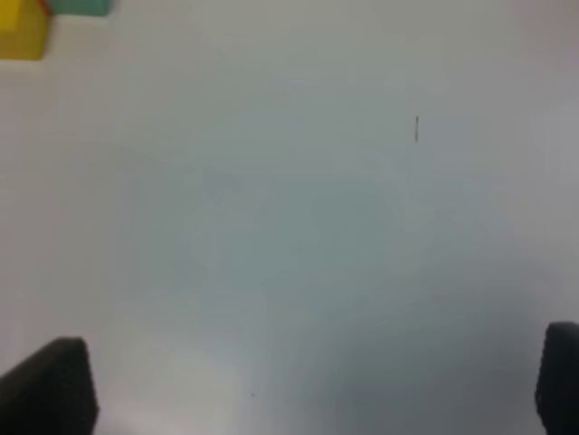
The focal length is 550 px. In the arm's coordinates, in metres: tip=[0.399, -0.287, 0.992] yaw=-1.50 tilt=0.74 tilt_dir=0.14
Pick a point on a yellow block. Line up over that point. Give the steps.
Yellow block: pixel (22, 32)
Going straight down, the gripper lands at: (308, 394)
Gap right in the image ≈ -0.193 m
Gap up in the image ≈ 0.239 m
Image right, in the arm's axes = (cos(yaw), sin(yaw)) = (cos(-1.50), sin(-1.50)) = (0.071, -0.997)
Image up, in the arm's axes = (-sin(yaw), cos(yaw)) = (0.997, 0.071)
Move = gap right × image right + gap up × image up = -0.193 × (0.071, -0.997) + 0.239 × (0.997, 0.071) = (0.225, 0.209) m
New position = tip + move = (0.399, -0.287) + (0.225, 0.209) = (0.624, -0.078) m
Distance to move = √(0.225² + 0.209²) = 0.307 m
Lined up to begin with (within 0.02 m)? 0.307 ≥ 0.02, so no
